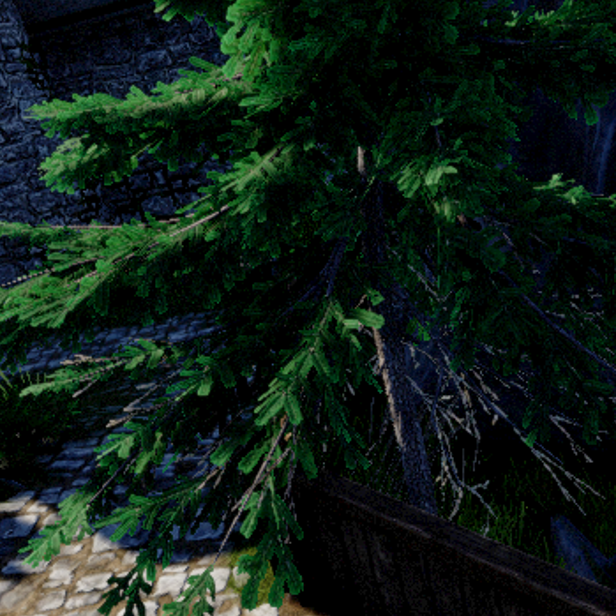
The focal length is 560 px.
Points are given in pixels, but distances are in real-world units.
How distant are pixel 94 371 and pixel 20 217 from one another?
1328cm

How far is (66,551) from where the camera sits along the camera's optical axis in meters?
5.44

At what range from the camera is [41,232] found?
4.76 m

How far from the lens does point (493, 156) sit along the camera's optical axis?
221cm

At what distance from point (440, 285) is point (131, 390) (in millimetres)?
7860

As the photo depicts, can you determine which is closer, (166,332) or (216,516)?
(216,516)

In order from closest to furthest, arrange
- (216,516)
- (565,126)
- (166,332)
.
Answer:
(216,516) < (565,126) < (166,332)

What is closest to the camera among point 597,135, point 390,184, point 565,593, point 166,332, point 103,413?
point 565,593

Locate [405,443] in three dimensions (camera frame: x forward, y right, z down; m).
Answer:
(5.14, 0.86, 1.15)

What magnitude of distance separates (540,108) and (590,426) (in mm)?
6145

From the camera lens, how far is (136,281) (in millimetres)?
3746

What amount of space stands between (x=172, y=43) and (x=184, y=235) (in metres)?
14.6

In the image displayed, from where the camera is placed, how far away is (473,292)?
3.12 m

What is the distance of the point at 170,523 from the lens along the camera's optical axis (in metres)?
3.03

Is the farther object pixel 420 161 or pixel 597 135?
pixel 597 135

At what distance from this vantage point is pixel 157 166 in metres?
18.0

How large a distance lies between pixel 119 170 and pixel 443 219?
86.4 inches

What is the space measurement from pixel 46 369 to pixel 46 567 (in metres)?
8.52

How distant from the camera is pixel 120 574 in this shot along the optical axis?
16.7 ft

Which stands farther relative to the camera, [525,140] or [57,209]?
[57,209]

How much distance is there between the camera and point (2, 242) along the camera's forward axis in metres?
16.0

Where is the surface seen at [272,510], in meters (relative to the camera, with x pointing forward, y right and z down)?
(2.95, -0.17, 0.97)

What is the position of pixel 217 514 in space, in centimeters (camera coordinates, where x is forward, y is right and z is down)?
(317, -47, 106)
